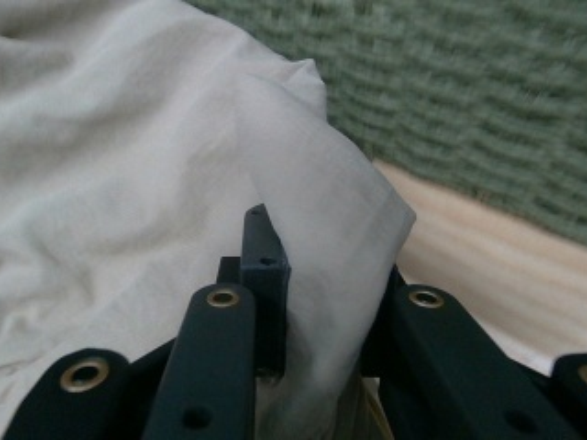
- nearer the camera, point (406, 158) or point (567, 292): point (567, 292)
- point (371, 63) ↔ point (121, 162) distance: 4.1 inches
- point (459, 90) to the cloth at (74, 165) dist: 5.8 inches
